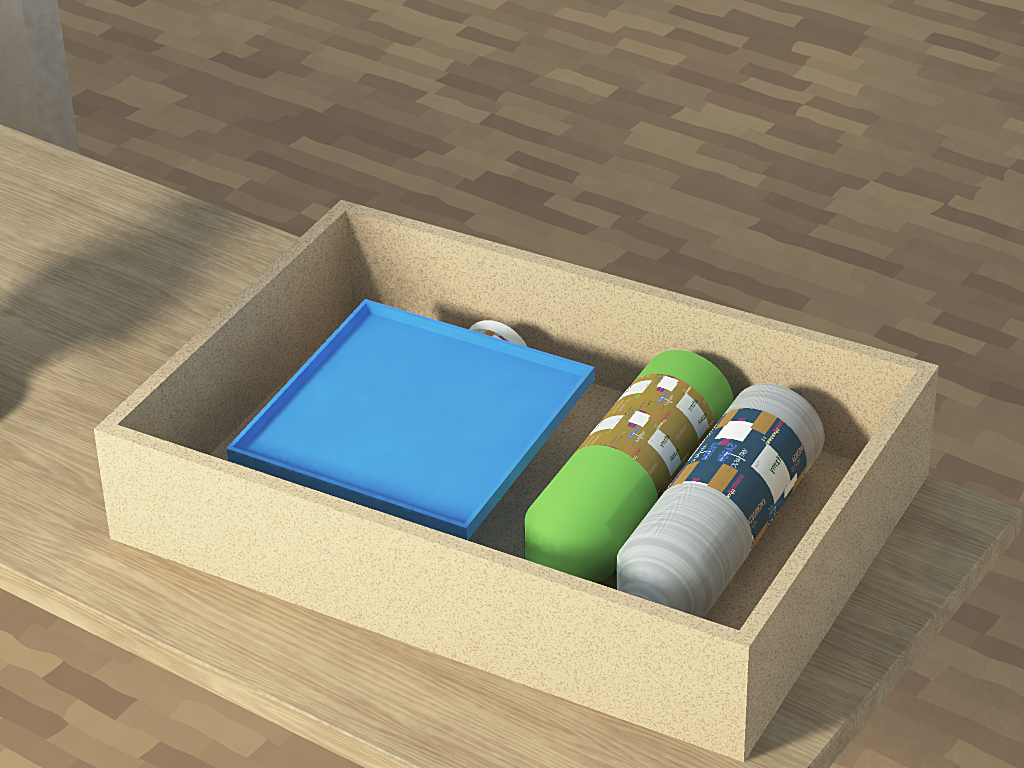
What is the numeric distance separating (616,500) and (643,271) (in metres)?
2.023

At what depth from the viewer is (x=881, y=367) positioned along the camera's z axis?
86.92 inches

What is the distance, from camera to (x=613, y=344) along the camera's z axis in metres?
2.343

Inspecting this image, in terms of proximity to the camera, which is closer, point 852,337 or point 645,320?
point 645,320

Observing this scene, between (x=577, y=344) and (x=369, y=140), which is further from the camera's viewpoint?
(x=369, y=140)

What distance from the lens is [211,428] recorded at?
229.8cm

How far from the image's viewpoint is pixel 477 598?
2031 mm

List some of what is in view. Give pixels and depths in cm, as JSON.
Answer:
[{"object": "bottle", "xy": [625, 465], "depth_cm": 214.7}]

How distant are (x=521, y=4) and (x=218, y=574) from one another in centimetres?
283.7

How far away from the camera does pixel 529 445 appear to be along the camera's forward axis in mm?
2173

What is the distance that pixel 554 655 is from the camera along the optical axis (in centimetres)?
202.4

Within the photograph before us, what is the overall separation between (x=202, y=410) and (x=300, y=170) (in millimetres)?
2155

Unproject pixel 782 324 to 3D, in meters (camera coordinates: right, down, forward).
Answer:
(0.238, -0.052, 2.249)

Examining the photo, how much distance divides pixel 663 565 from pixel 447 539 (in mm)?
177

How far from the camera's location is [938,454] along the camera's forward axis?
12.209ft

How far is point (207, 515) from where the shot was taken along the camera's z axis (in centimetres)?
213.8

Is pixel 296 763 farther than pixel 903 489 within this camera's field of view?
Yes

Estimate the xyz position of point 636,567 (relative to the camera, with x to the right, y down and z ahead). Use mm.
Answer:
(100, 148, 2059)
